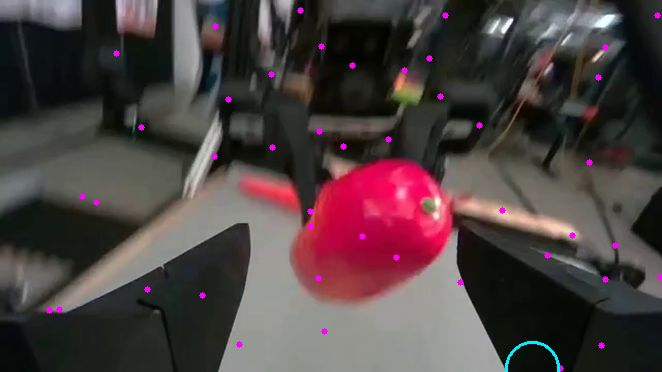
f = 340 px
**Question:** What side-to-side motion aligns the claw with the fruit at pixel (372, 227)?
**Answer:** 0.6 centimetres to the right

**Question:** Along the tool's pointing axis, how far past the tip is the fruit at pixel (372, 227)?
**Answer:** 1.8 centimetres

